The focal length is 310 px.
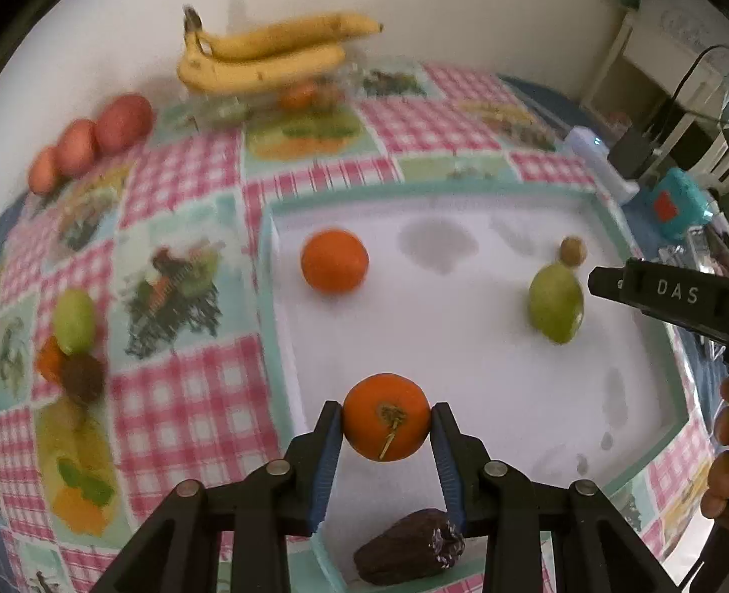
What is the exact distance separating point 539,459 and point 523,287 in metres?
0.117

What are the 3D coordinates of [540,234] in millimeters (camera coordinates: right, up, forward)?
(145, 55, 222)

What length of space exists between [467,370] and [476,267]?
0.073 m

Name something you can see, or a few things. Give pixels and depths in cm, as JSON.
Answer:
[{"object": "orange", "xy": [385, 416], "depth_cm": 10.2}, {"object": "white tray", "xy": [478, 377], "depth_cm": 16.8}]

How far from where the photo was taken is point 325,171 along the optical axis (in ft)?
0.750

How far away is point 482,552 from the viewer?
12.0 centimetres

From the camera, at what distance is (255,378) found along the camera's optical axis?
0.536 ft

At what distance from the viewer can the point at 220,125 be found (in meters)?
0.264

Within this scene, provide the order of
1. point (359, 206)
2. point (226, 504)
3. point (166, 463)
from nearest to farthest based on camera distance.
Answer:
point (226, 504) → point (166, 463) → point (359, 206)

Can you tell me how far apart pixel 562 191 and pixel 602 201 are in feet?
0.160

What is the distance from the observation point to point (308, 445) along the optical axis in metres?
0.084

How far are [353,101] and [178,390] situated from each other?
0.324 meters

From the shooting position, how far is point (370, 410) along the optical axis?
104 mm

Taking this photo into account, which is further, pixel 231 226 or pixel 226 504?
pixel 231 226

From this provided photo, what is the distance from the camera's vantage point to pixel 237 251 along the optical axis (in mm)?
199

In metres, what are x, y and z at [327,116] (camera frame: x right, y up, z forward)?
(-0.039, 0.182, 0.271)

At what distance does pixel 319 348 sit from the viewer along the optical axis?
17.1 centimetres

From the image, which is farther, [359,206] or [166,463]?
[359,206]
